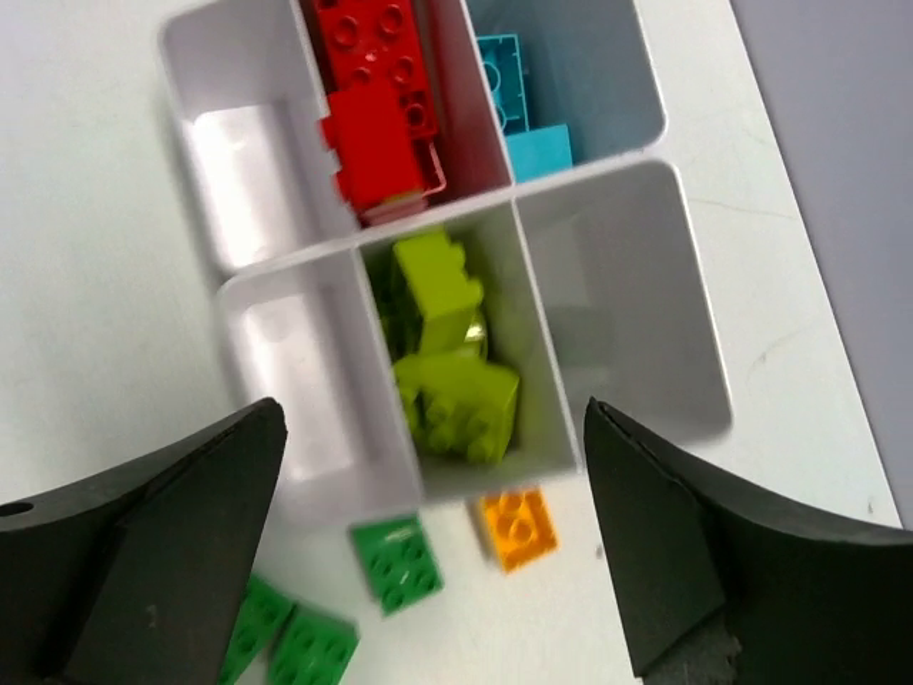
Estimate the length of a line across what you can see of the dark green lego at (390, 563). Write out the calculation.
Physical size ~ 3.2 cm
Edge pixels: (365, 574), (430, 548)
Size in the image = sqrt((430 - 365)**2 + (574 - 548)**2) = 70 px
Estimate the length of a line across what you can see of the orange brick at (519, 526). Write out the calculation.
Physical size ~ 3.1 cm
Edge pixels: (490, 537), (548, 516)
Size in the image = sqrt((548 - 490)**2 + (537 - 516)**2) = 62 px
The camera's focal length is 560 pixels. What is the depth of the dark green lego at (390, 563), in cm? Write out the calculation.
Distance = focal length * physical size / size in the image = 560 * 3.2 / 70 = 25.6 cm
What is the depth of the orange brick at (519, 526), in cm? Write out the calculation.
Distance = focal length * physical size / size in the image = 560 * 3.1 / 62 = 28.0 cm
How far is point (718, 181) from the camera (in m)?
0.348
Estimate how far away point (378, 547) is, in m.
0.262
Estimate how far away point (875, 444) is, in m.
0.375
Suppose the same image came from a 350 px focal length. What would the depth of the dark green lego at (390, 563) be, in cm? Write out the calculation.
Distance = focal length * physical size / size in the image = 350 * 3.2 / 70 = 16.0 cm
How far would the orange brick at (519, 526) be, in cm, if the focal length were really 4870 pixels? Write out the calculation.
Distance = focal length * physical size / size in the image = 4870 * 3.1 / 62 = 243.5 cm
